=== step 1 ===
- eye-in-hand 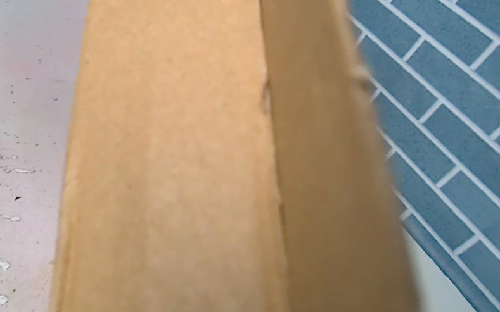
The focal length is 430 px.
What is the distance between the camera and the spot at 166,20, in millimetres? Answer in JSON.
{"value_mm": 81}
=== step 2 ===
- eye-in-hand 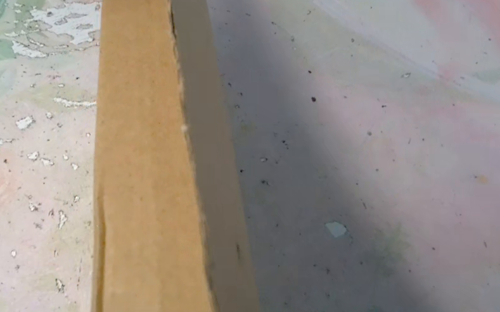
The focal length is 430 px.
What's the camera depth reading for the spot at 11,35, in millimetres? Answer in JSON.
{"value_mm": 322}
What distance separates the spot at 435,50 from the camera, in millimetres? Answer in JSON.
{"value_mm": 375}
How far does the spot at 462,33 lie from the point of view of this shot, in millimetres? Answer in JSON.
{"value_mm": 387}
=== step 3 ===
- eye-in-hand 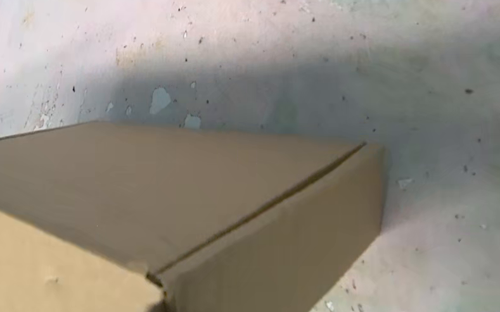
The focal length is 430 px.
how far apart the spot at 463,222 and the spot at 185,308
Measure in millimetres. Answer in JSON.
{"value_mm": 143}
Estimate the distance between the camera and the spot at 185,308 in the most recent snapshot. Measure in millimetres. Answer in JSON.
{"value_mm": 98}
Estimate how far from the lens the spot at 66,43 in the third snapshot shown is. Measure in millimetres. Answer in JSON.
{"value_mm": 371}
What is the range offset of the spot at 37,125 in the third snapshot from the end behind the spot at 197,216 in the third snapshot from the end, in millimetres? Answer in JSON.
{"value_mm": 316}
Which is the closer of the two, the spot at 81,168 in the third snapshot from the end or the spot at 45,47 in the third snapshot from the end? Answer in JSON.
{"value": "spot at 81,168 in the third snapshot from the end"}
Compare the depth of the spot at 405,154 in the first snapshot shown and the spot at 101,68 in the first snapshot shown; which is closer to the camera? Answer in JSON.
{"value": "spot at 101,68 in the first snapshot shown"}
